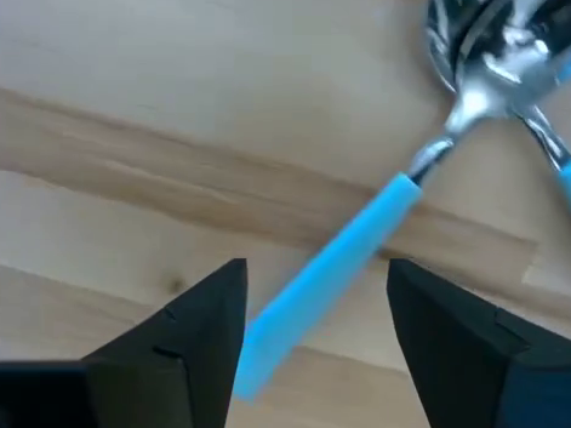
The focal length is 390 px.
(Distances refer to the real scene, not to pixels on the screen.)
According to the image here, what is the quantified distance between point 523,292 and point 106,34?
15.4 cm

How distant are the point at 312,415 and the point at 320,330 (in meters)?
0.035

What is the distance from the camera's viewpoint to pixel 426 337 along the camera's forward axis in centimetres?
8.5

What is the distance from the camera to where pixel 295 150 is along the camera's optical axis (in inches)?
4.78

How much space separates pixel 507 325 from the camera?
6.9cm

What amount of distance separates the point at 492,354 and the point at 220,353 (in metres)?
0.047

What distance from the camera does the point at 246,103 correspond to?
4.65 inches

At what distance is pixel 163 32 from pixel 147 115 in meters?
0.024

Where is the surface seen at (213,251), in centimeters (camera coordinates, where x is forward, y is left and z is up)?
(13.0, 2.3, -1.2)

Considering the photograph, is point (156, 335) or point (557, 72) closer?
point (156, 335)

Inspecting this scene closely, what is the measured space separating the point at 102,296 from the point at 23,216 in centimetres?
3.6

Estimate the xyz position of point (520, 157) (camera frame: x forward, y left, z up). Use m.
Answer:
(0.121, -0.073, 0.018)

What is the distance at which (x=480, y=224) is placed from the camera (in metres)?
0.126

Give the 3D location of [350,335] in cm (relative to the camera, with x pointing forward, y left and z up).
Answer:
(13.6, -2.3, -4.2)

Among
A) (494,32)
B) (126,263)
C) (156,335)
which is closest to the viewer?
(156,335)

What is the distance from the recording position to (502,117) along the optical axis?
0.116 metres

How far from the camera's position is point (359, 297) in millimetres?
133

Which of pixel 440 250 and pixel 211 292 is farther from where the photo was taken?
pixel 440 250

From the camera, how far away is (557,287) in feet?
0.430

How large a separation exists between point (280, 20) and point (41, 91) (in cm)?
7.4

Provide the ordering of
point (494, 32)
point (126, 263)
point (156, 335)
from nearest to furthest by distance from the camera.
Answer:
point (156, 335) < point (494, 32) < point (126, 263)

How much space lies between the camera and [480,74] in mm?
113
